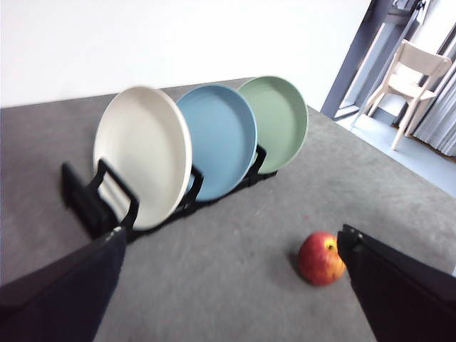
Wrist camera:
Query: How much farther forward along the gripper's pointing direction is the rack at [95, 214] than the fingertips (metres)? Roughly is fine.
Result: 0.26m
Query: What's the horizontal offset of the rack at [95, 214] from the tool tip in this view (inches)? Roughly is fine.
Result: 7in to the left
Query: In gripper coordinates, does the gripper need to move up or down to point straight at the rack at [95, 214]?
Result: Down
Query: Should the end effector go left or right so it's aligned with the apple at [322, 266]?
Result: Right
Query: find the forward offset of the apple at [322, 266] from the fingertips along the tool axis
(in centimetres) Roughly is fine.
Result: 28cm
